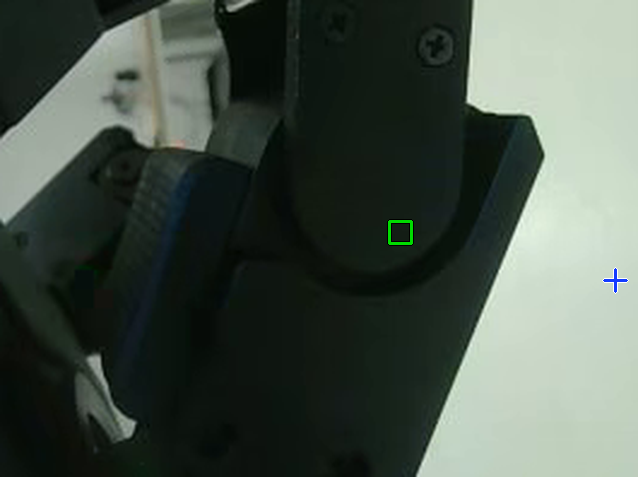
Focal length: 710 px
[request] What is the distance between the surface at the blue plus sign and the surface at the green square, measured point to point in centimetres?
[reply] 26.4
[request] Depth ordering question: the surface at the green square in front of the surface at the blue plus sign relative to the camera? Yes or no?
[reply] yes
